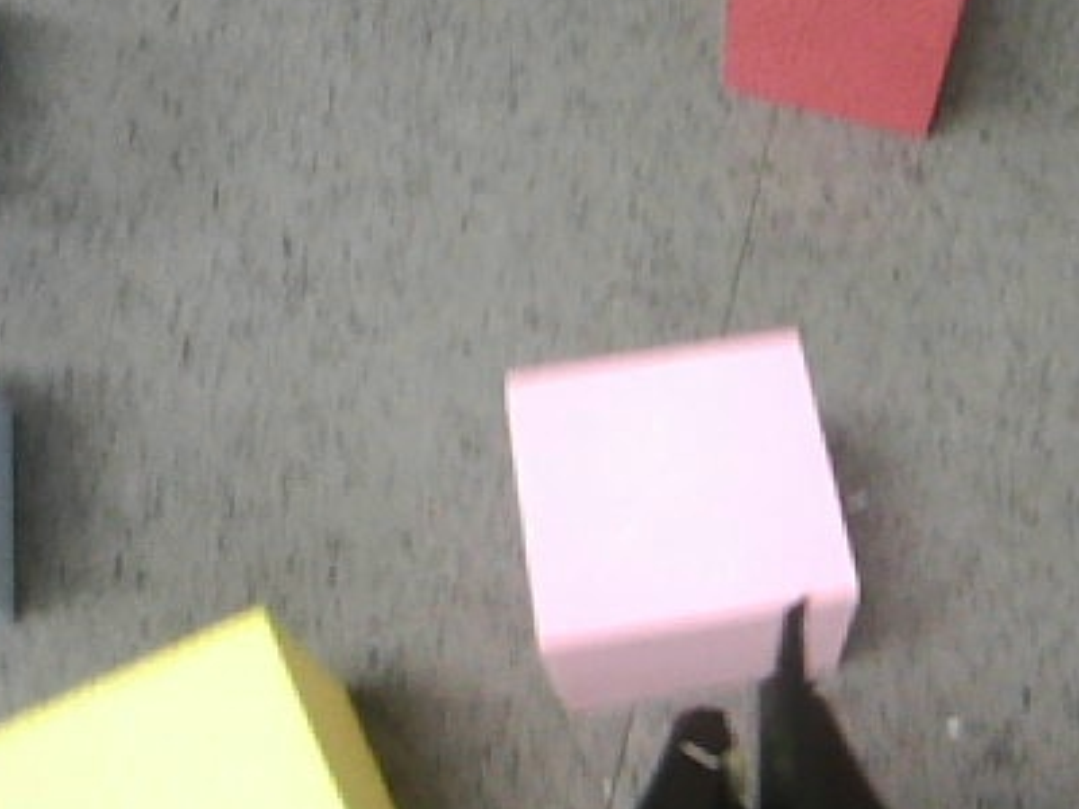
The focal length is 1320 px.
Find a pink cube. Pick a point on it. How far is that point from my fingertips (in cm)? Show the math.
Where the fingertips would meet: at (765, 807), depth: about 11.7 cm
Pink cube: at (675, 481), depth: about 26.3 cm
Ahead = object depth - fingertip depth = 26.3 - 11.7 = 14.6 cm
Right of the fingertips: about -1.4 cm
Down from the fingertips: about -2.4 cm
Straight-line distance = sqrt(ahead^2 + right^2 + down^2) = sqrt(14.6^2 + (-1.4)^2 + (-2.4)^2) = 14.9 cm
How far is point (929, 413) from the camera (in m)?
0.339
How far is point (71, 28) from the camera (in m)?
0.385
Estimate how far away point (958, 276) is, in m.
0.357
